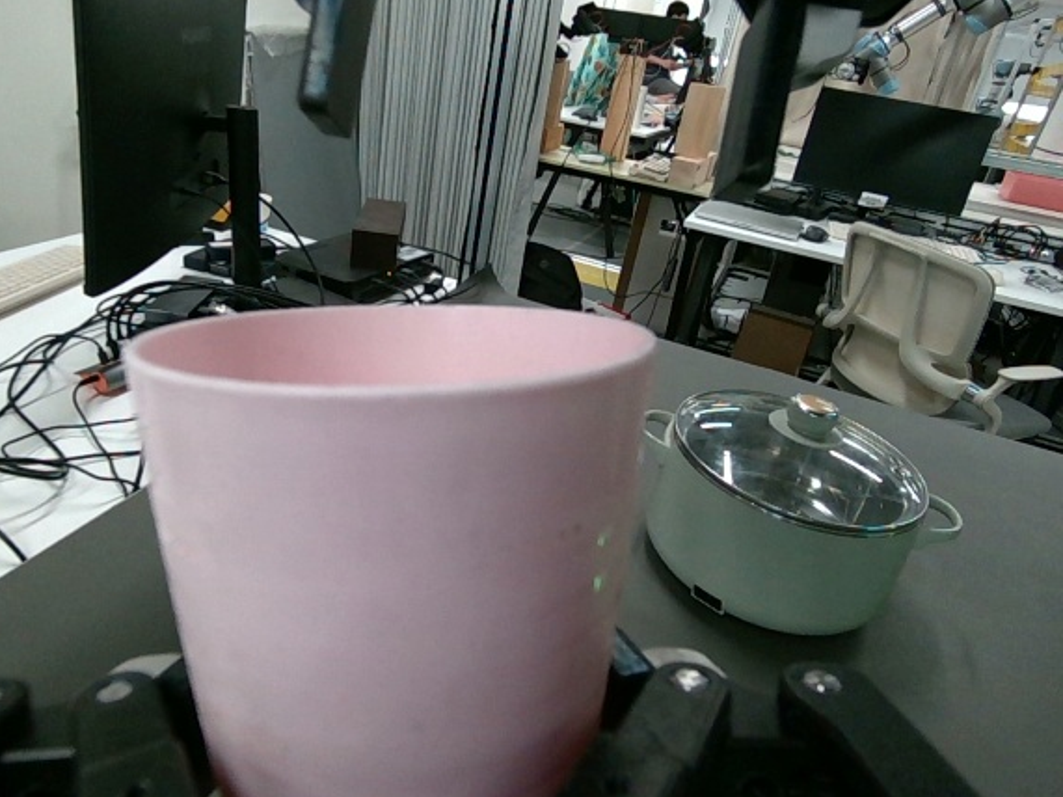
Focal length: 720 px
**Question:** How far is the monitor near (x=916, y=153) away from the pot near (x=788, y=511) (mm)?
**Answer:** About 2173 millimeters

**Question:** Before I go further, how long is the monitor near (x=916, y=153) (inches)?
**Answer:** About 20.6 inches

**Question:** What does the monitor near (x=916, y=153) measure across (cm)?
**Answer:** About 29.7 centimeters

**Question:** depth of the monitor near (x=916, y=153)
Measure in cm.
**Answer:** About 227.5 centimeters

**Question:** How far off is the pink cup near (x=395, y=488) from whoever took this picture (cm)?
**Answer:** About 7.4 centimeters

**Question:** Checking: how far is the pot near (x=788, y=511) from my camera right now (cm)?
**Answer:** About 60.4 centimeters

